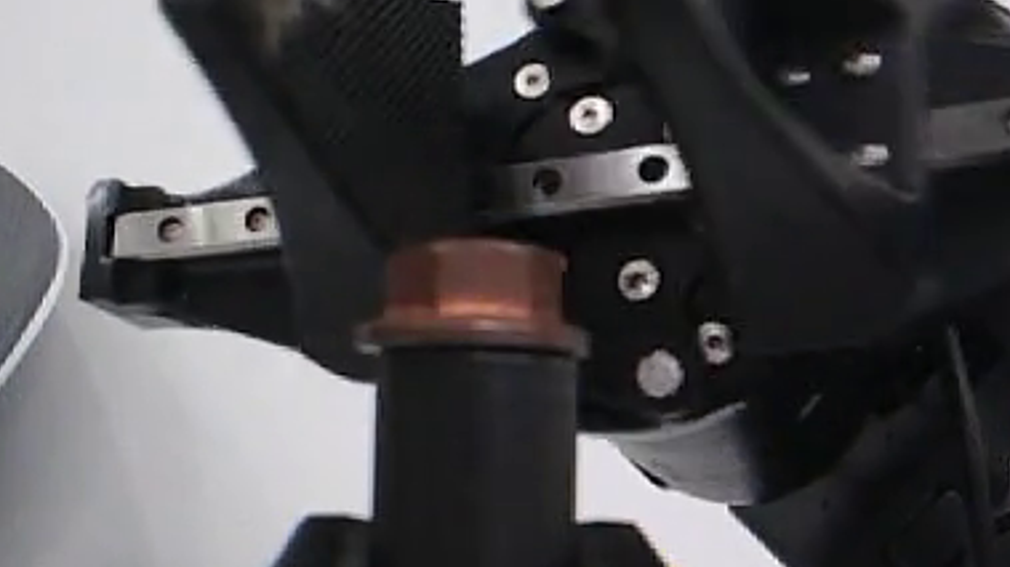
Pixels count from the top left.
I need the length of the copper bolt at pixel column 473, row 296.
1.5 cm.
Find the depth of the copper bolt at pixel column 473, row 296.
10.9 cm.
Please compute the straight-line distance between the black sleeve at pixel column 467, row 533 and the copper bolt at pixel column 473, row 296.
1.9 cm.
How far off is the black sleeve at pixel column 467, row 533 from whoever took this picture?
10.4 cm.
